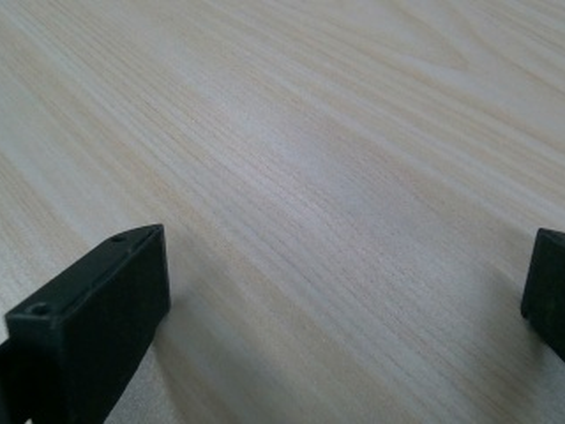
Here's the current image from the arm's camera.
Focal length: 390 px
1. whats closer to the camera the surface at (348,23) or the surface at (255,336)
The surface at (255,336).
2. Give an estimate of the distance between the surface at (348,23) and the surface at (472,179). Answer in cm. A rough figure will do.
8 centimetres.
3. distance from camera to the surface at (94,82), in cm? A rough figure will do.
14 centimetres.
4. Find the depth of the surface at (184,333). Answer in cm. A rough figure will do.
10 centimetres.
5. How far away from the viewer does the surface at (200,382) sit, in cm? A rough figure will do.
9 centimetres.
